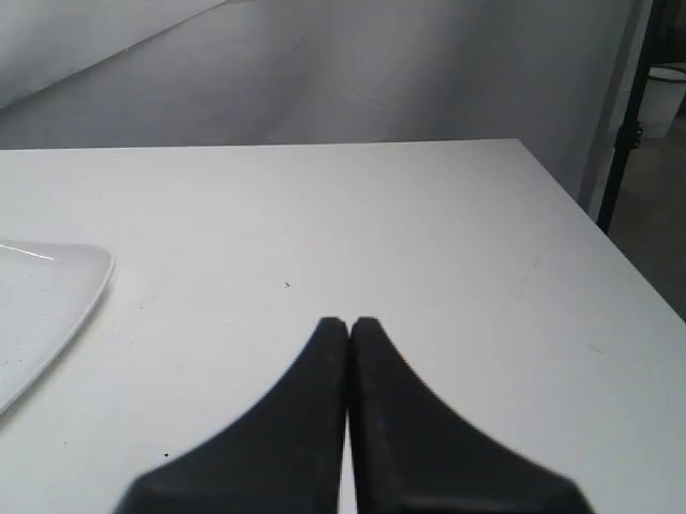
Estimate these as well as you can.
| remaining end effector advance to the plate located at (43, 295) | 27.3 cm |
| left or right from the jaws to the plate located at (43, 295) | left |
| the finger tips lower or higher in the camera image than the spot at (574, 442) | higher |
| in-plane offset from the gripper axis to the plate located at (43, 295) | 22.9 cm left; 11.4 cm down |
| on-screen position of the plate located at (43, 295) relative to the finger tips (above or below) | above |
